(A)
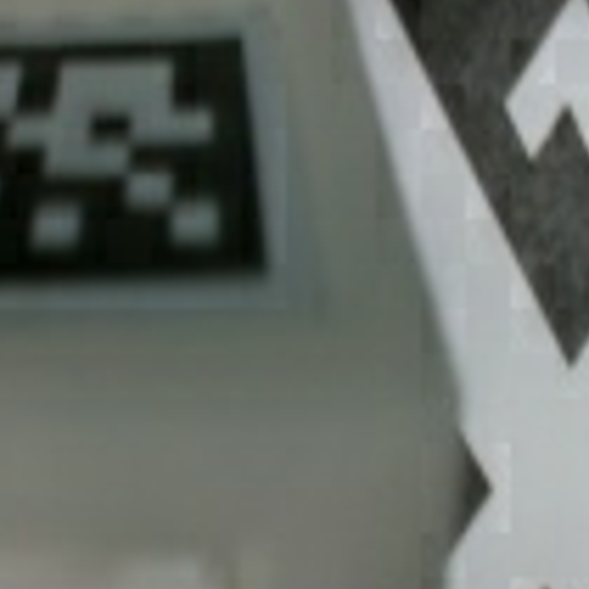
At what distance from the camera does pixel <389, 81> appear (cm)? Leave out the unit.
11.0
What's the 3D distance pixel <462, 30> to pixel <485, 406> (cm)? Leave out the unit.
3.0
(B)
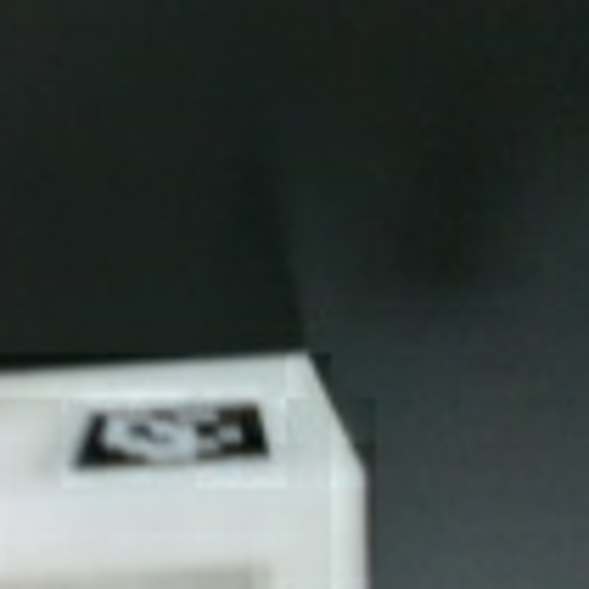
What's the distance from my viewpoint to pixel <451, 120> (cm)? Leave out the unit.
12.3
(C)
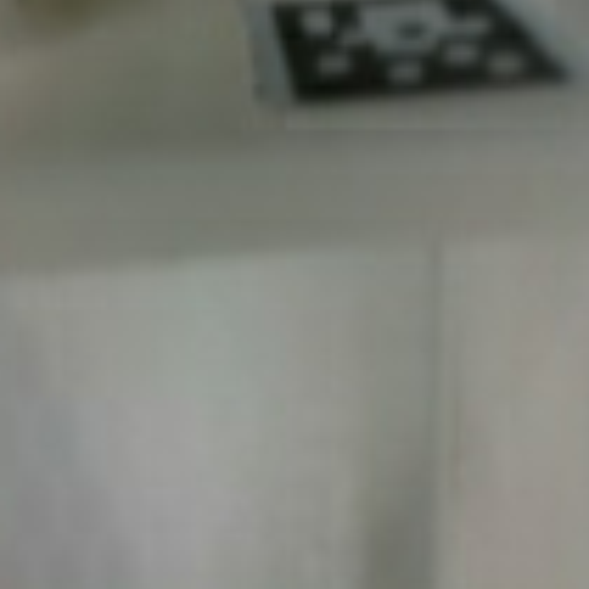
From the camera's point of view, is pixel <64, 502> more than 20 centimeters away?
No
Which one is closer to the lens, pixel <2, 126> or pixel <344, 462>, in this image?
pixel <2, 126>
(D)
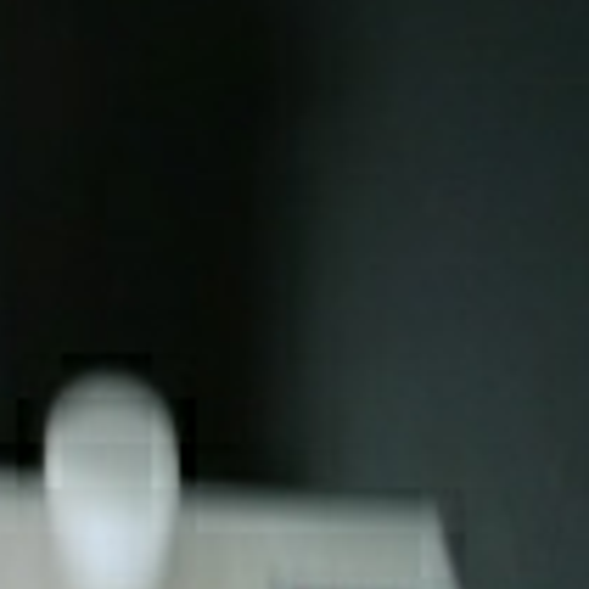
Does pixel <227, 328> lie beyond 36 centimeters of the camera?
No
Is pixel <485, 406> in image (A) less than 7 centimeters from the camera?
No
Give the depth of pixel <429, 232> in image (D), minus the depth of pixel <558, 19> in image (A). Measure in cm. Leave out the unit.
7.9
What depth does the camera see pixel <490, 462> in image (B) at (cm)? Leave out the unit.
12.8
